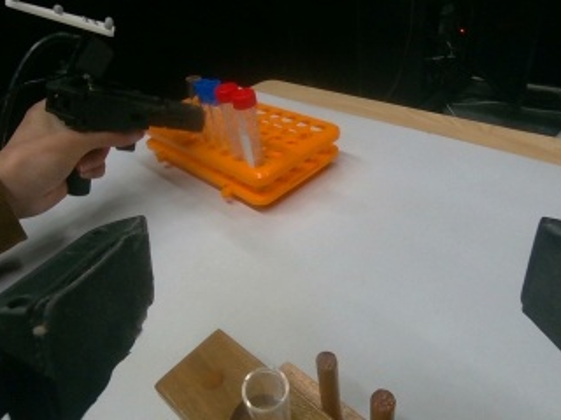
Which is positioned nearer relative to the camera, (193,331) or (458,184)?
(193,331)

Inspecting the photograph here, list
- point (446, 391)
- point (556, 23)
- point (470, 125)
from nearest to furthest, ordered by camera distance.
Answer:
point (446, 391) → point (470, 125) → point (556, 23)

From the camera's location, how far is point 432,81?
1743 mm

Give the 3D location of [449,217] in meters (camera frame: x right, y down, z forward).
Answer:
(0.152, 0.007, 0.334)

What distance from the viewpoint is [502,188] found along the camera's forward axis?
35.6 cm

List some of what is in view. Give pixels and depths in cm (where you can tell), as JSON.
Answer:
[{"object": "wooden peg rack", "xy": [207, 375], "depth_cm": 15.6}, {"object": "glass tube", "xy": [265, 394]}]

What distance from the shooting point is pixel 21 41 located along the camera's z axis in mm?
899

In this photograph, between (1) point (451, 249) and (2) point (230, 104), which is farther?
(2) point (230, 104)

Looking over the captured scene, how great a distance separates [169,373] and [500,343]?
20.1cm

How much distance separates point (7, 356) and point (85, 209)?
419mm

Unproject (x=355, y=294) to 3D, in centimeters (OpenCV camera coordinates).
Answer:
(5.6, 6.4, 28.3)

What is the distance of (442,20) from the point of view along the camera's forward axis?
179.2 centimetres

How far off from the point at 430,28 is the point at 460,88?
0.38m

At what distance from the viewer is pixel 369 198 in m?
0.38

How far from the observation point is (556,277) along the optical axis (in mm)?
76

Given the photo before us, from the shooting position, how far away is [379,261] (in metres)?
0.30

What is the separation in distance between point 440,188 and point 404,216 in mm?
58

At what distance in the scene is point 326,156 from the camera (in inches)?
16.17
